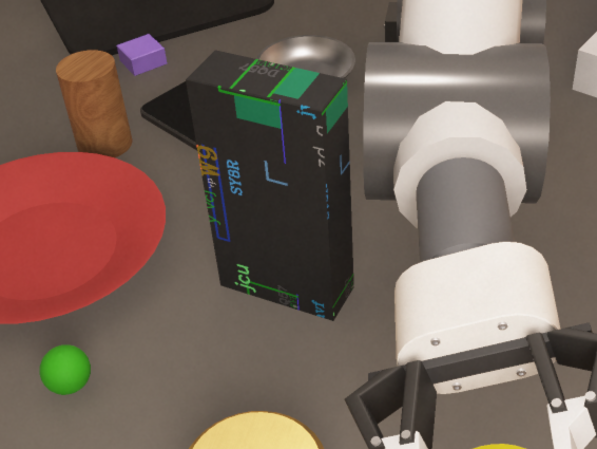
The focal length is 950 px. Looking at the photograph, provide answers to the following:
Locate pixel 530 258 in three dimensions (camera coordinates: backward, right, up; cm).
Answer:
(-48.5, 11.9, -1.7)

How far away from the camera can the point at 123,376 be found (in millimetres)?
635

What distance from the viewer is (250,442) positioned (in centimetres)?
54.7

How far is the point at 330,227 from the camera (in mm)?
604

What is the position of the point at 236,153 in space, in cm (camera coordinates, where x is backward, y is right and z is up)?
(-59.5, -3.9, 4.4)

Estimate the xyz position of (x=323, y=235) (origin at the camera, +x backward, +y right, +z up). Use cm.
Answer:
(-60.6, 1.6, -0.7)

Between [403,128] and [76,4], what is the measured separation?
54.3cm

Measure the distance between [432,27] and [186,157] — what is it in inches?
11.17

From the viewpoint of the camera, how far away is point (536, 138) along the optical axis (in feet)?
1.87

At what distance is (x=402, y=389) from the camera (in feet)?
1.58

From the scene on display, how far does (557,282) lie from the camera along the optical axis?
673 millimetres

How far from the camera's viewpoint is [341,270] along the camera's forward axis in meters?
0.65

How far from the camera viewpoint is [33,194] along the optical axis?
2.532ft

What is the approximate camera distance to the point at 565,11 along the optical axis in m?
0.95
